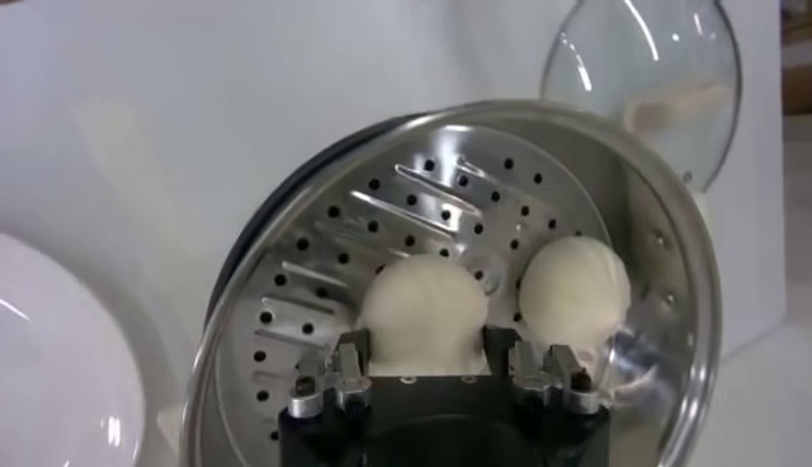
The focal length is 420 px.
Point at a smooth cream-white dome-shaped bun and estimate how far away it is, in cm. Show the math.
Position in the image: (576, 289)
Endpoints: (519, 293), (629, 293)
Size in the image = 629 - 519 = 110 px
Actual size ≈ 6.8 cm
Distance = focal length × actual size / size in the image = 420 × 6.8 / 110 = 26.0 cm
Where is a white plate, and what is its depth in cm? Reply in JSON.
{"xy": [71, 391], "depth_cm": 33.1}
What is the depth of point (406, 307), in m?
0.228
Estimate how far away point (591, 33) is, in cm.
44.1
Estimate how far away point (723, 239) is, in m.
0.557
